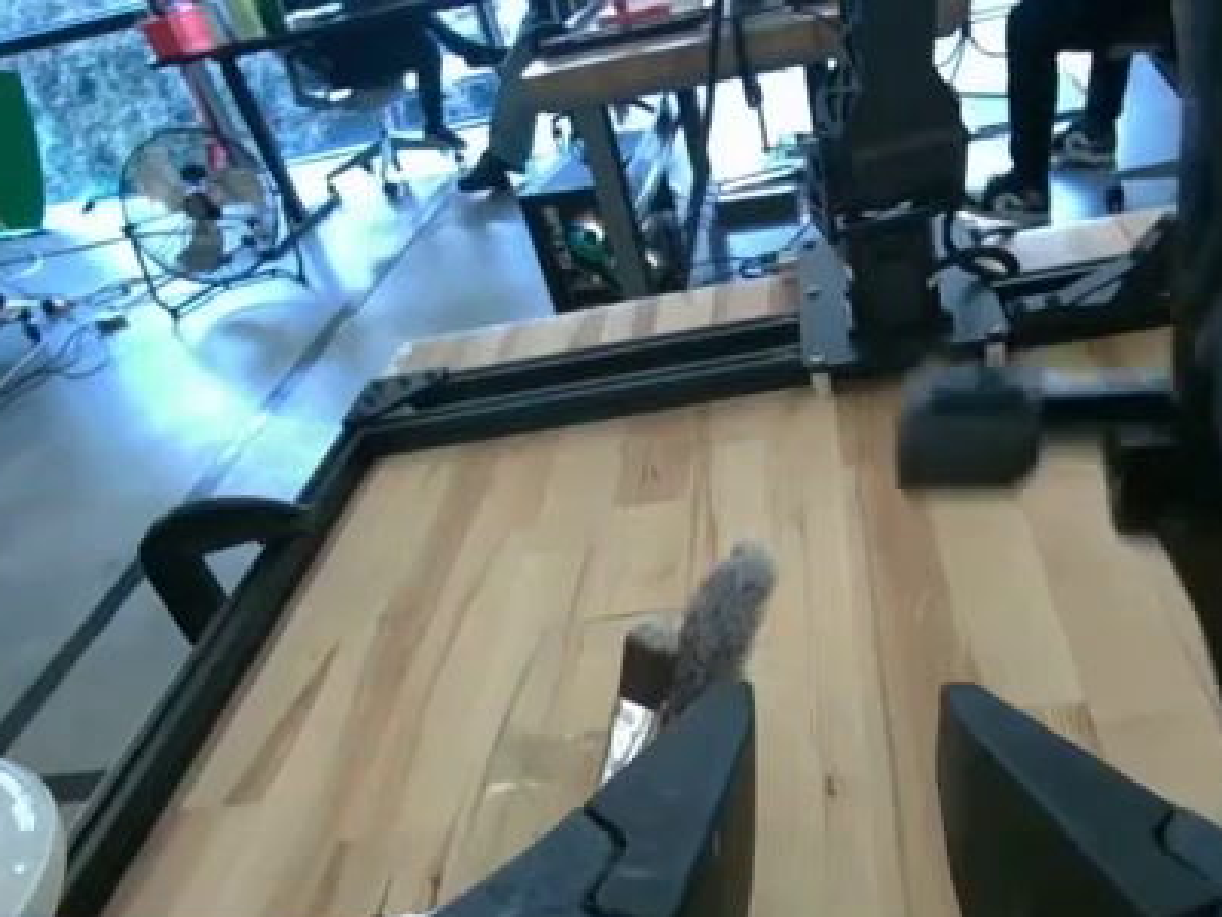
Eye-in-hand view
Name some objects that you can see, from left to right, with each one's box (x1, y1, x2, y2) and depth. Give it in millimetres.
1. metal fan: [119, 128, 281, 293], 3682 mm
2. office chair: [284, 31, 464, 199], 3530 mm
3. black computer tower: [519, 125, 684, 315], 2394 mm

